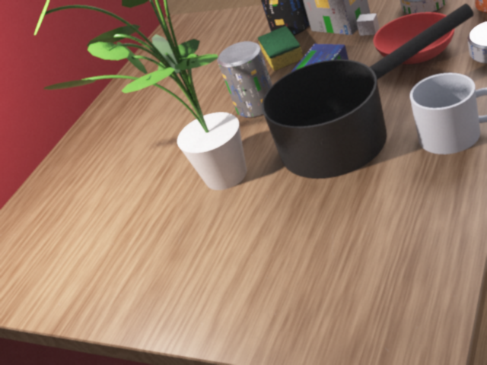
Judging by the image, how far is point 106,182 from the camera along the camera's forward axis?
1173 mm

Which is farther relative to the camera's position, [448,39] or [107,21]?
[107,21]

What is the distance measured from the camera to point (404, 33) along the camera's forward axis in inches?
47.84

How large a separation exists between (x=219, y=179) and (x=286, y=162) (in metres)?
0.103

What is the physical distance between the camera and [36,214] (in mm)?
1163

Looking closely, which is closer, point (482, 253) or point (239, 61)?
point (482, 253)

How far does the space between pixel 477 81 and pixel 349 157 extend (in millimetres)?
257

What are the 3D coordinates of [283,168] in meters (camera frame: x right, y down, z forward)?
(0.060, -0.021, 1.052)

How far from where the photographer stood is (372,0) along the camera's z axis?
4.528ft

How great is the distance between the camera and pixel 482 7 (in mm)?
1206

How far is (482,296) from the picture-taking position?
77.5cm

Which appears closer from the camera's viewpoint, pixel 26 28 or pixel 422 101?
pixel 422 101

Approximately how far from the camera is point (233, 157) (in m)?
1.022

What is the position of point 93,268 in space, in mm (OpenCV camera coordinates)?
(-218, 125, 1009)

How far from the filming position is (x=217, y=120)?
1048mm

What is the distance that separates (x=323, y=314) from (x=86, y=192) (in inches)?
20.52

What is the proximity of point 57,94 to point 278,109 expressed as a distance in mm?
482

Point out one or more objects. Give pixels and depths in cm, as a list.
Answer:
- sponge (280, 48): 127.6 cm
- bowl (407, 31): 121.5 cm
